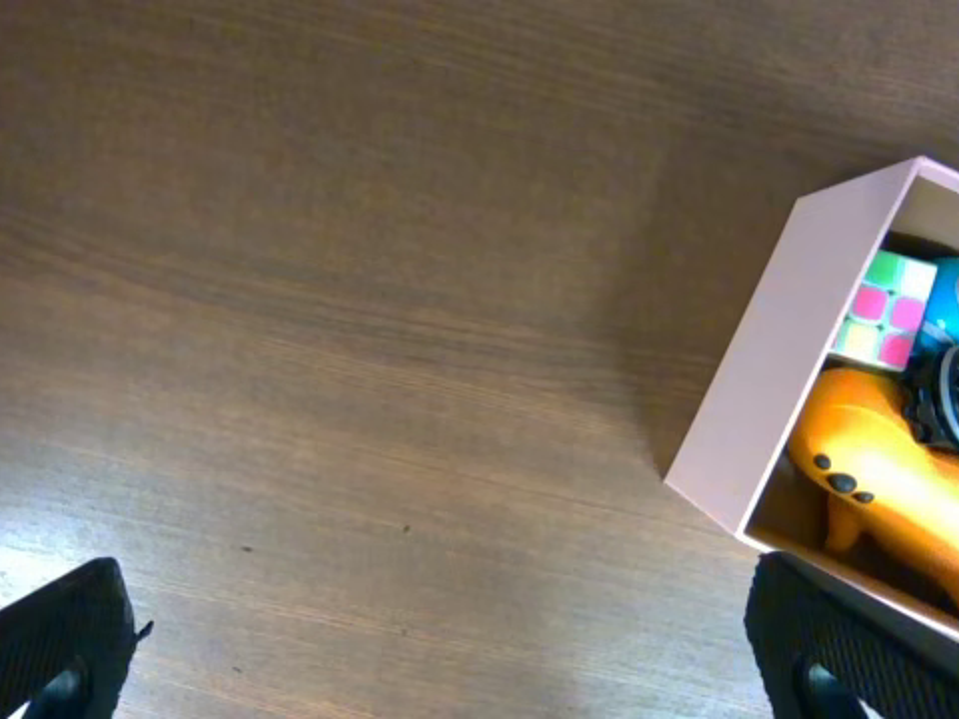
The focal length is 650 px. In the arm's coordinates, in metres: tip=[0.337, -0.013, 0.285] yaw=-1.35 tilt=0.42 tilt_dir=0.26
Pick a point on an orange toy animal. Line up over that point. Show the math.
Orange toy animal: at (914, 496)
Spot straight below the gripper: (456, 400)
Offset right in the picture: about 0.232 m
Offset up in the picture: about -0.039 m
Picture right, in the arm's axes = (cos(yaw), sin(yaw)) = (cos(-1.35), sin(-1.35)) = (0.219, -0.976)
Picture up, in the arm's axes = (-sin(yaw), cos(yaw)) = (0.976, 0.219)
Move = offset right * picture right + offset up * picture up = 0.232 * (0.219, -0.976) + (-0.039) * (0.976, 0.219) = (0.013, -0.235) m
Target = tip + move = (0.337, -0.013) + (0.013, -0.235) = (0.350, -0.248) m
Length of the move = sqrt(0.013^2 + (-0.235)^2) = 0.235 m
Lined up before moving (within 0.02 m)? 0.235 >= 0.02, so no
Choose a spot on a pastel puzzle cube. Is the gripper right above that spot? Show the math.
Pastel puzzle cube: at (888, 308)
Spot straight below the gripper: (456, 400)
Offset right in the picture: about 0.221 m
Offset up in the picture: about 0.056 m
Picture right, in the arm's axes = (cos(yaw), sin(yaw)) = (cos(-1.35), sin(-1.35)) = (0.219, -0.976)
Picture up, in the arm's axes = (-sin(yaw), cos(yaw)) = (0.976, 0.219)
Move = offset right * picture right + offset up * picture up = 0.221 * (0.219, -0.976) + 0.056 * (0.976, 0.219) = (0.103, -0.203) m
Target = tip + move = (0.337, -0.013) + (0.103, -0.203) = (0.440, -0.216) m
Length of the move = sqrt(0.103^2 + (-0.203)^2) = 0.228 m
Lined up (within 0.02 m)? 0.228 >= 0.02, so no
